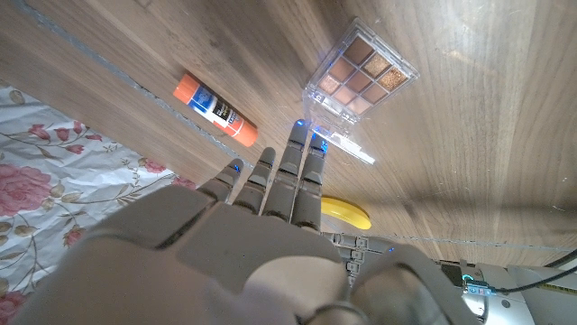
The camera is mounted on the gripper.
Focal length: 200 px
In the real world, how wide is the glue stick @ 191,91? Something like 2.7 centimetres.
distance from camera to the eyeshadow palette @ 363,72? It's 17.6 centimetres away.
Please tell me the depth of the glue stick @ 191,91 as seen from the camera. Its depth is about 22.4 centimetres.
